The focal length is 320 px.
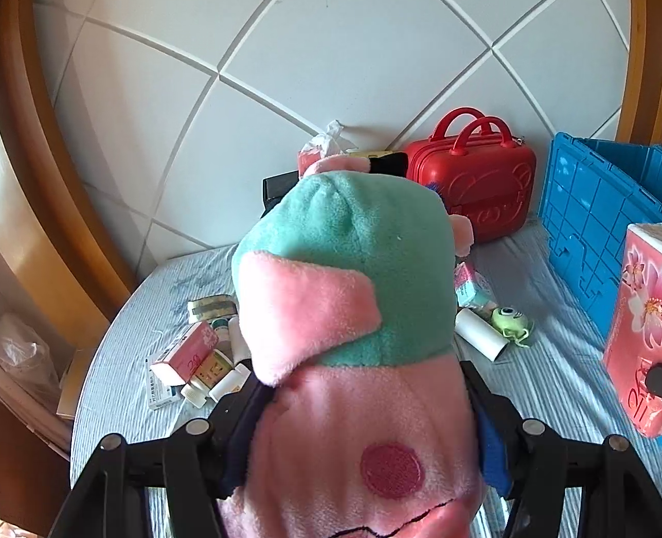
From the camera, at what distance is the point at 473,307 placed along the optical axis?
1.513 feet

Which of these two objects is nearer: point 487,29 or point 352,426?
point 352,426

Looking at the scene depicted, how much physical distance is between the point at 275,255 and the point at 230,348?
43.5 centimetres

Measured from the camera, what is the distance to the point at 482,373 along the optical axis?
0.411 m

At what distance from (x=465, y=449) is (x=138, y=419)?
562mm

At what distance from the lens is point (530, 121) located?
571mm

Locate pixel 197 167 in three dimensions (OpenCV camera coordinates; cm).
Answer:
(-29.3, -22.0, 62.4)

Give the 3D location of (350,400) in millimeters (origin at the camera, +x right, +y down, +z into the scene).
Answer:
(5, 37, 84)

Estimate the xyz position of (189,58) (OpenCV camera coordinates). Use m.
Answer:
(-0.280, -0.401, 0.463)

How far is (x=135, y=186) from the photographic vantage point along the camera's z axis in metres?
0.629

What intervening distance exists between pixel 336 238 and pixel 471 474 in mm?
85

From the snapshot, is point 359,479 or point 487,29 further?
point 487,29

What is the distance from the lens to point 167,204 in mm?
674

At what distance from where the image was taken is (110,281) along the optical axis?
67.6 cm

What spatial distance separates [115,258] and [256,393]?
0.796 m

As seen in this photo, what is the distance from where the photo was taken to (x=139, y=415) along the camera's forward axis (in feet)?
1.441

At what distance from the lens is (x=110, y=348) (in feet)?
1.848

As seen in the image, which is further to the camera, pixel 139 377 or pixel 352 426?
pixel 139 377

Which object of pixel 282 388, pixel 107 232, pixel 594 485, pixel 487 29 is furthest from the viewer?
pixel 107 232

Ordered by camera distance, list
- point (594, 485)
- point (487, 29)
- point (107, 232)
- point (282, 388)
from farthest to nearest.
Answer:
point (107, 232) > point (487, 29) > point (282, 388) > point (594, 485)

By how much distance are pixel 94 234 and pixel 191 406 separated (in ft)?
1.555

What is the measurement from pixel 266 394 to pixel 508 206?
23.98 inches

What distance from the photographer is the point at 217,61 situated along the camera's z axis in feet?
1.569
